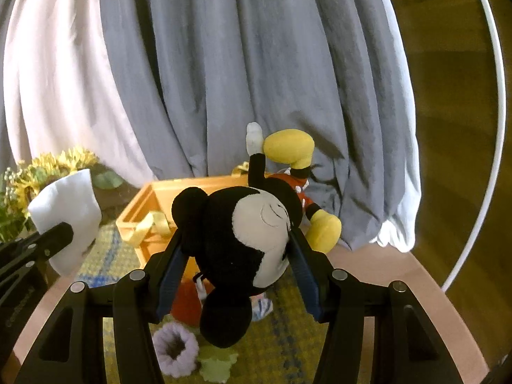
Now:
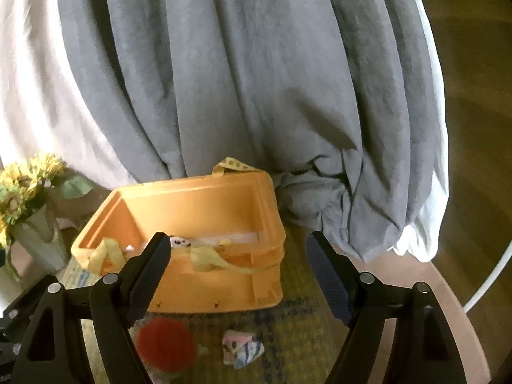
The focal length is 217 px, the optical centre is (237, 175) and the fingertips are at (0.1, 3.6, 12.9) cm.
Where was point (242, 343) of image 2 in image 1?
[256, 299]
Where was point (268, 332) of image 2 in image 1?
[276, 296]
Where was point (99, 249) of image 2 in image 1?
[145, 221]
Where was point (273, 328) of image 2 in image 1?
[280, 294]
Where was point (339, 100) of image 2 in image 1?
[330, 120]
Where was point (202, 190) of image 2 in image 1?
[223, 187]
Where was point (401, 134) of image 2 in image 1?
[374, 145]
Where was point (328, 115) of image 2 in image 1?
[322, 131]
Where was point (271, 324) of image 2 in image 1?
[278, 291]
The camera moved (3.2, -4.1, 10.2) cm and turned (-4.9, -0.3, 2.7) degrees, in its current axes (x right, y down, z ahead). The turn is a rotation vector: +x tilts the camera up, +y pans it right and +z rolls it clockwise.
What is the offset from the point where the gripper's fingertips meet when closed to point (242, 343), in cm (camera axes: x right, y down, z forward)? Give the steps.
Same point in image 1: (256, 299)
Lens distortion: too large to triangulate
Depth by eye ≈ 20.4 cm
Right of the camera ≈ 0.6 cm
Down from the camera ≈ 20.4 cm
Offset = (right, down, depth) - fingertips = (0.6, 20.4, 20.4) - (0.1, 3.6, 12.9) = (0.5, 16.8, 7.5) cm
Between the fingers? no
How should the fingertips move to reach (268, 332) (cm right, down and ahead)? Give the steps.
Same point in image 1: (276, 296)
Lens distortion: too large to triangulate
Depth by eye ≈ 24.3 cm
Right of the camera ≈ 4.3 cm
Down from the camera ≈ 21.9 cm
Offset = (right, down, depth) - fingertips = (4.3, 21.9, 24.3) - (0.1, 3.6, 12.9) = (4.2, 18.3, 11.4) cm
Between the fingers? no
